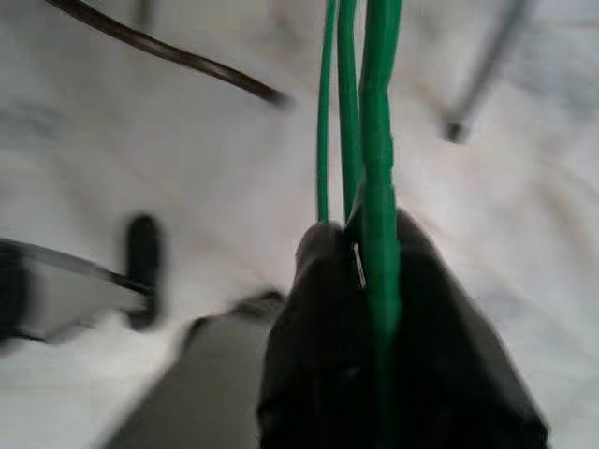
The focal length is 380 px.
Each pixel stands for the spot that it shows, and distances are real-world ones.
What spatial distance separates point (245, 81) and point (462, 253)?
46.0 cm

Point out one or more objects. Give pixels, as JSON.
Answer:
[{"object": "green hanger", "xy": [378, 140]}]

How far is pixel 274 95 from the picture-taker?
0.61m

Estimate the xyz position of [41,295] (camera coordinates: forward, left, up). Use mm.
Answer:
(361, 243, -71)

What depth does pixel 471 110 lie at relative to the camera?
0.63 meters

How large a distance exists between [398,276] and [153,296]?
62.3 centimetres

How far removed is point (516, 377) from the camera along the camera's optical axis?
0.205 ft

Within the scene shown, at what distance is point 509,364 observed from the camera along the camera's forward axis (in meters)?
0.06

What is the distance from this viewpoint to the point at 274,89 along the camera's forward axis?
23.88 inches

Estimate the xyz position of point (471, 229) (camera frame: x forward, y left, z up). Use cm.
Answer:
(64.4, -29.6, -1.5)

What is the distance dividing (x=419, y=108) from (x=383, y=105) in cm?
61.0

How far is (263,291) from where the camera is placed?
24.63 inches

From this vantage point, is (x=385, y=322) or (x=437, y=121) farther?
(x=437, y=121)

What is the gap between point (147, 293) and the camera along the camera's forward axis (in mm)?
635

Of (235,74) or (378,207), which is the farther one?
(235,74)

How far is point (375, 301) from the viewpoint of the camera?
2.41 inches

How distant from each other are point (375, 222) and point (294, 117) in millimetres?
572
